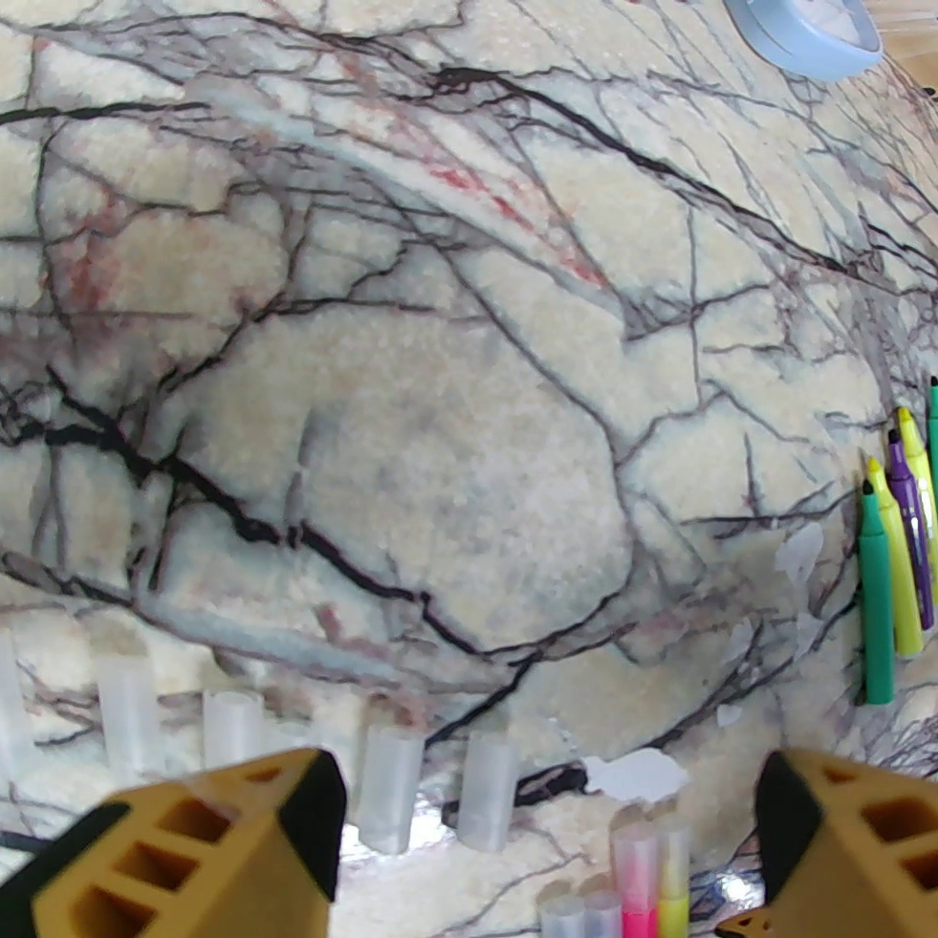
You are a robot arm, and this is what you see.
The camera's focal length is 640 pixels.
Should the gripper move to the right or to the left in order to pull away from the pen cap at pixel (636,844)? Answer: left
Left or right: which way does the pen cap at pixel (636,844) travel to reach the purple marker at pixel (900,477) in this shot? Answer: right
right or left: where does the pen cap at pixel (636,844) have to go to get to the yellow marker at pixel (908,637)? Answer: right
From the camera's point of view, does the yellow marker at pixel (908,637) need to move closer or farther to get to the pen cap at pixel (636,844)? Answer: closer
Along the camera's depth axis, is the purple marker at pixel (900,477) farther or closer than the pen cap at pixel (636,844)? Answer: farther
